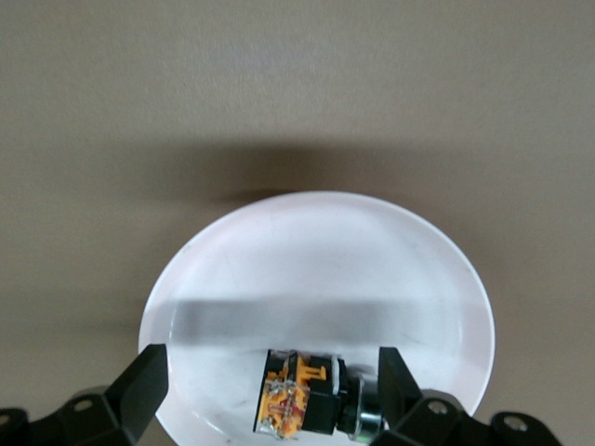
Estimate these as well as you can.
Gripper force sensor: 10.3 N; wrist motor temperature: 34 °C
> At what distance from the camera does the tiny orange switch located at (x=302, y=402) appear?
180 millimeters.
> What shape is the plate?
The plate is round.
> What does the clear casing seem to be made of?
Transparent plastic
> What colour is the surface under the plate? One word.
Beige
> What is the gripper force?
The gripper force is 10.3 N.
